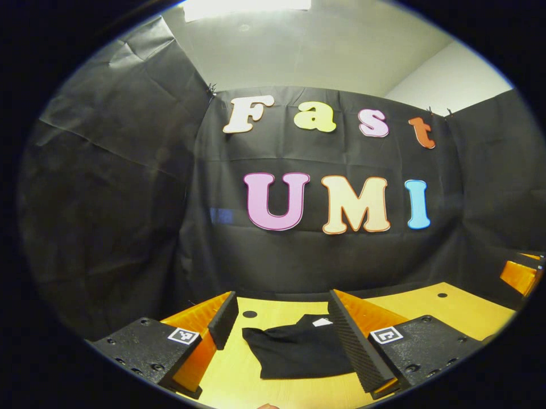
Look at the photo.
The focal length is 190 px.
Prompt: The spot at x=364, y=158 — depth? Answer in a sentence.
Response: It's roughly 789 millimetres from the lens.

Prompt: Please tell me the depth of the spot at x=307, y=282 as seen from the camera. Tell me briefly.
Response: About 763 millimetres.

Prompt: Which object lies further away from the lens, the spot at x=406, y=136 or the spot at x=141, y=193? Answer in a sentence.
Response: The spot at x=406, y=136 is the more distant one.

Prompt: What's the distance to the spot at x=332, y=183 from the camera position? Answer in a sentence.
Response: It's 797 millimetres away.

